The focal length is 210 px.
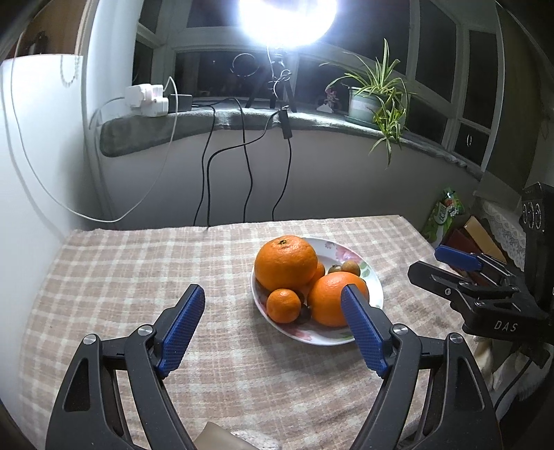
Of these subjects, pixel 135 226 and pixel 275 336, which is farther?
pixel 135 226

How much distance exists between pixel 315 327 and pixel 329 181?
423 millimetres

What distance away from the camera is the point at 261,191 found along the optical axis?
533 mm

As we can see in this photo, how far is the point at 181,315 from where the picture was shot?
85mm

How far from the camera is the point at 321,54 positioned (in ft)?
2.935

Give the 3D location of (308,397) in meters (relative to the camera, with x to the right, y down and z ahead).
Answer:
(0.037, 0.174, 0.168)

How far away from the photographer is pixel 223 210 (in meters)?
0.538

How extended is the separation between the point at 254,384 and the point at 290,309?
9.1 centimetres

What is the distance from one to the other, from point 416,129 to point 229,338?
1875mm

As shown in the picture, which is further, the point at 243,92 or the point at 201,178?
the point at 243,92

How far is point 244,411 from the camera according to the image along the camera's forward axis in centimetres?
15.1

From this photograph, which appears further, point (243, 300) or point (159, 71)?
point (159, 71)

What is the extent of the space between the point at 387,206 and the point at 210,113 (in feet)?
2.019

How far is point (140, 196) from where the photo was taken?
45.9cm

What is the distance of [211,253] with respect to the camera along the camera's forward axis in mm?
334

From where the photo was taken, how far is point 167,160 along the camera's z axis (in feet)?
1.402

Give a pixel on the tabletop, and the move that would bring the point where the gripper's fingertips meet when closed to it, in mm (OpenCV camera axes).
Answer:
(139, 277), offset (-202, 36, 139)

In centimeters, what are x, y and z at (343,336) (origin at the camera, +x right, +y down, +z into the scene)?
(7.8, 11.8, 20.7)
